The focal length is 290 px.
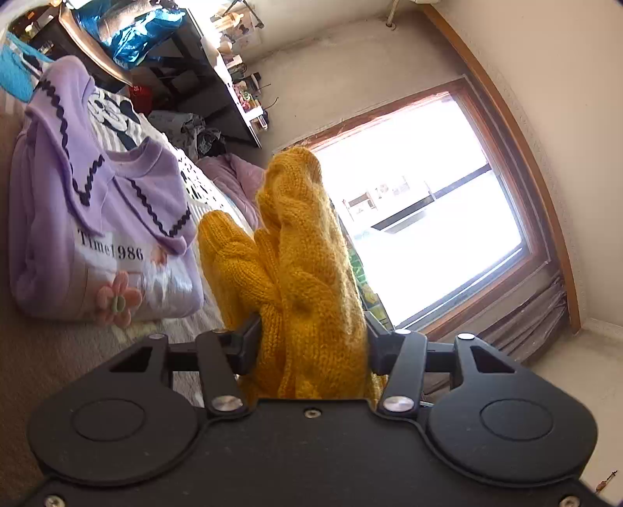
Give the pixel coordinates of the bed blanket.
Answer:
(58,350)

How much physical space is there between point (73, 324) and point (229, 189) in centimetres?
120.7

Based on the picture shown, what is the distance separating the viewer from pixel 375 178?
5.989 feet

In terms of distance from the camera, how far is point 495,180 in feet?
6.09

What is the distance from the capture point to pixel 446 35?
62.31 inches

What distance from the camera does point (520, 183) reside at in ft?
5.72

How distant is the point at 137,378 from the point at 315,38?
90.31 inches

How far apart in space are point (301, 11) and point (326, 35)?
1.262 feet

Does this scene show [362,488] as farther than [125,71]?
No

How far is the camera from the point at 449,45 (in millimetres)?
1732

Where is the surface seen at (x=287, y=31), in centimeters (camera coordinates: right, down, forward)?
(-17.3, -147.0, 152.5)

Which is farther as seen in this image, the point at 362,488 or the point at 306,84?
the point at 306,84

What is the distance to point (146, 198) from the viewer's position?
0.27 m

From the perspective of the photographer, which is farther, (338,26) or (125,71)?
(338,26)

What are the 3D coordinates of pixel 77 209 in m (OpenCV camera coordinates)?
(-0.165, -0.029, 0.152)

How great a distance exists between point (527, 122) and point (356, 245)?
1.55 metres

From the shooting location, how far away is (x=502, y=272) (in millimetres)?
1854

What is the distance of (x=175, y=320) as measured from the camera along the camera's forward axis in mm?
325
